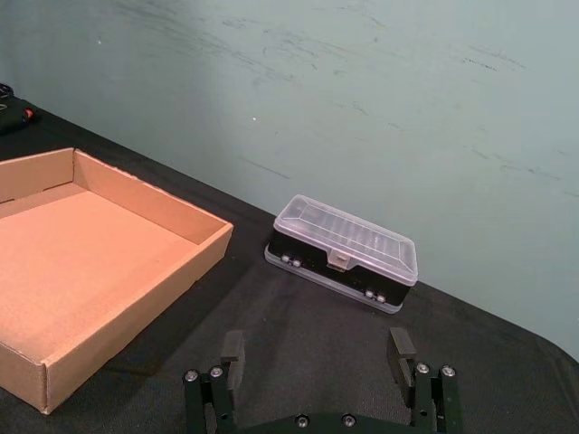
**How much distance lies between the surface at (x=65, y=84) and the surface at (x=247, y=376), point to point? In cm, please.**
90.5 cm

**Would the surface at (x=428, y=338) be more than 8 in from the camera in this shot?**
Yes

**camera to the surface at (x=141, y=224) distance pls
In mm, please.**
367 mm

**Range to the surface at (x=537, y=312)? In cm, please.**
67.0 cm

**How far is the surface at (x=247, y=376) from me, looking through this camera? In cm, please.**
25.4 cm

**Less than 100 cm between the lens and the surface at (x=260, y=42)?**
Yes

